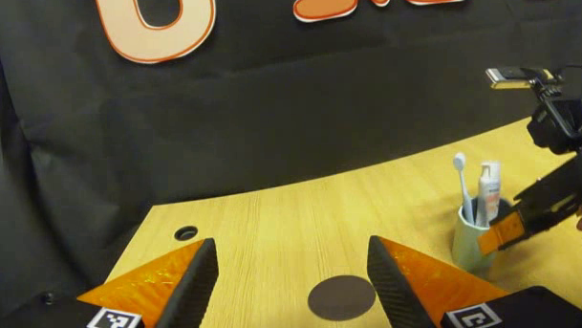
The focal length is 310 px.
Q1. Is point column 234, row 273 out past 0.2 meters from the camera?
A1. Yep

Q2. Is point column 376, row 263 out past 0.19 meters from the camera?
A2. Nope

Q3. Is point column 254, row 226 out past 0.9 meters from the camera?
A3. Nope

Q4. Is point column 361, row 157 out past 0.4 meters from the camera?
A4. Yep

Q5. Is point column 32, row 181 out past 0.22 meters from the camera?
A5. Yep

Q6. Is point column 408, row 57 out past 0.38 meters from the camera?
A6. Yep

